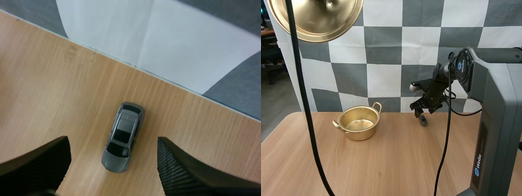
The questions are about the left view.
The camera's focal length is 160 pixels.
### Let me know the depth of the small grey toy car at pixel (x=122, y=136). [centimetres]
About 14 cm

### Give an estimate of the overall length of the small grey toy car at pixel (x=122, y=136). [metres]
About 0.07 m

